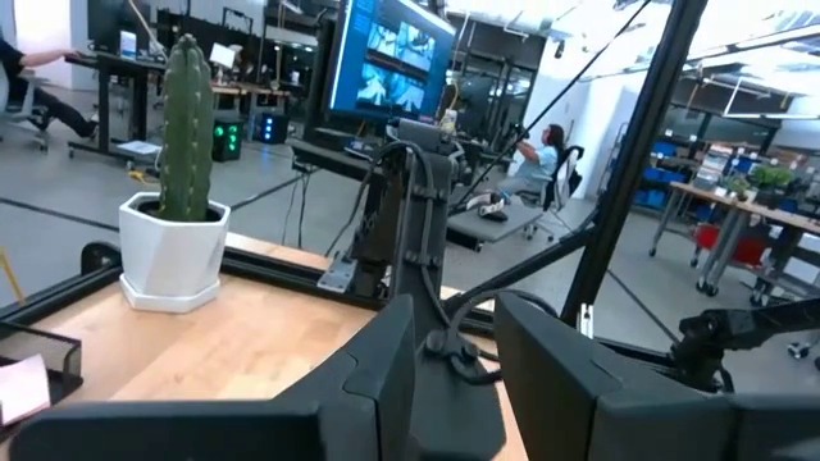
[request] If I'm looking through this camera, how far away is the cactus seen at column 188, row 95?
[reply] Its depth is about 52.8 centimeters.
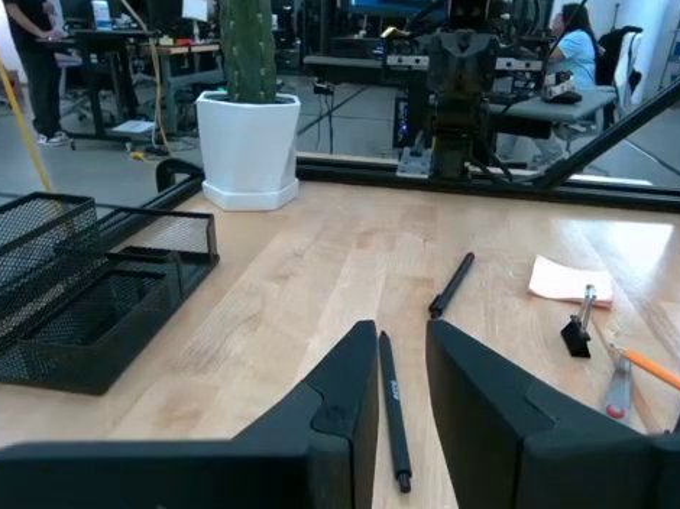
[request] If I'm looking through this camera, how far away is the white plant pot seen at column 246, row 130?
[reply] Its depth is about 57.1 centimeters.
